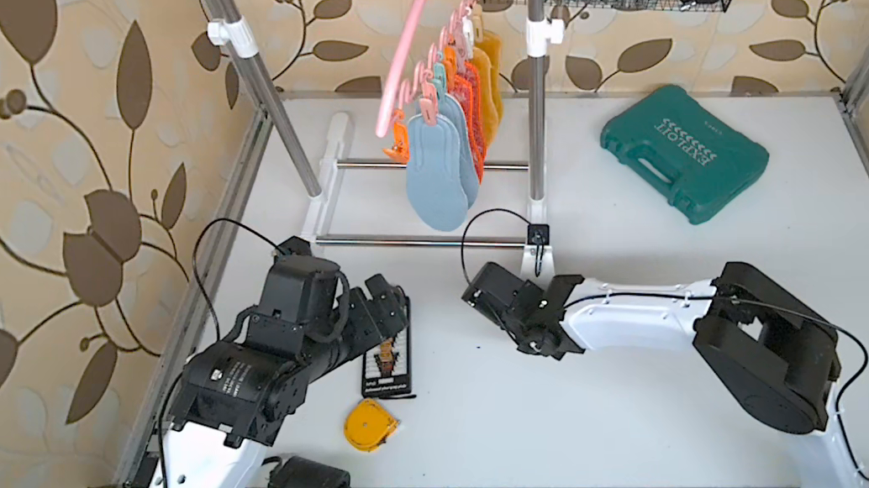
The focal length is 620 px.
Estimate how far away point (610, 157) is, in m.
1.124
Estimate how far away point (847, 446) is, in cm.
58.1
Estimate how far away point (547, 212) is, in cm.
103.0
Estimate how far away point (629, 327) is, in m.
0.596
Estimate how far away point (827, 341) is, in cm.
53.9
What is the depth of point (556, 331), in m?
0.665
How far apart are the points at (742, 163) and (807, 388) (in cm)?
61.6
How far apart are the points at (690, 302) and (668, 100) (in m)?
0.673
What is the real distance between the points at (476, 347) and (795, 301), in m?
0.501
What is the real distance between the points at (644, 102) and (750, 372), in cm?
72.1
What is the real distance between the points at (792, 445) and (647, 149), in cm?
58.2
